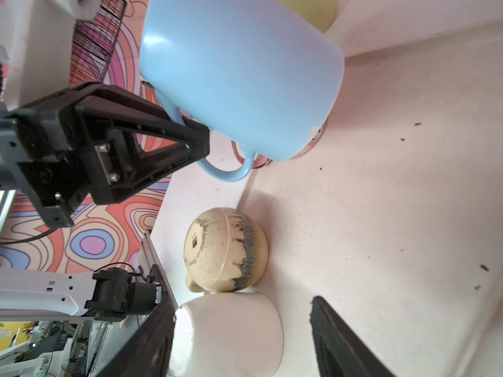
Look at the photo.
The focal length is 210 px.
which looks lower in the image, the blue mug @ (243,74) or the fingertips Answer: The fingertips.
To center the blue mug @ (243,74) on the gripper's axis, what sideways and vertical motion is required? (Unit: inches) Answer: 0.2 in to the right, 3.4 in up.
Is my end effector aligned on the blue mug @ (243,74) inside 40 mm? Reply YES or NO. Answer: NO.
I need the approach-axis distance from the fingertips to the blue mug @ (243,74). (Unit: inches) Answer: 2.5 in.
